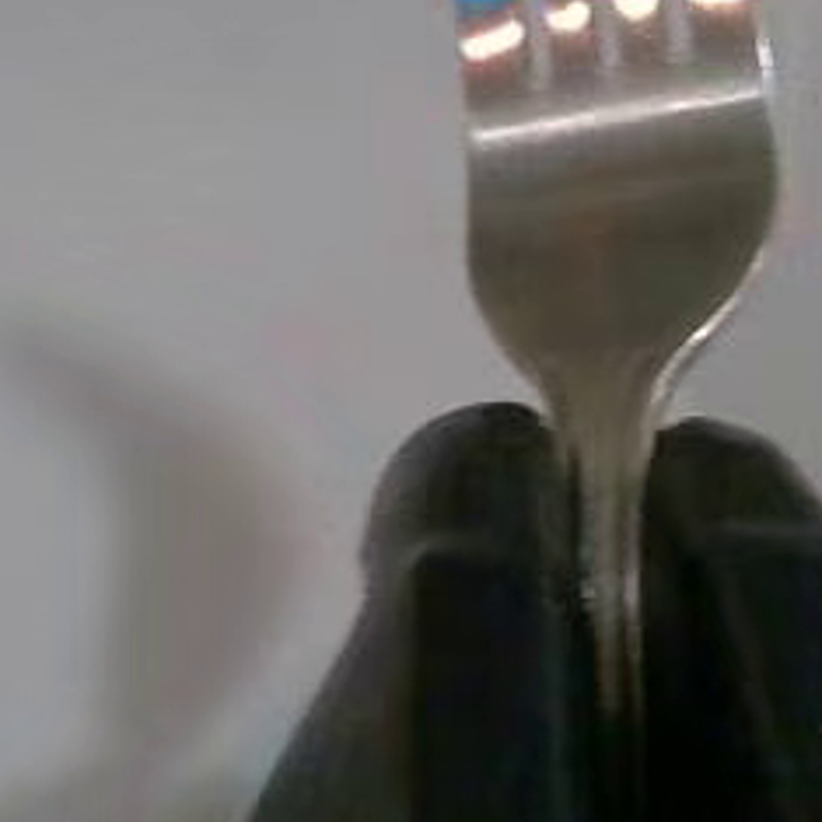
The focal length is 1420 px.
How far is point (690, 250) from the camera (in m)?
0.106
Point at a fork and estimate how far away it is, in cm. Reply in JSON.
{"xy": [617, 103], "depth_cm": 11.3}
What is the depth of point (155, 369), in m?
0.178
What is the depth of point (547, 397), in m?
0.102
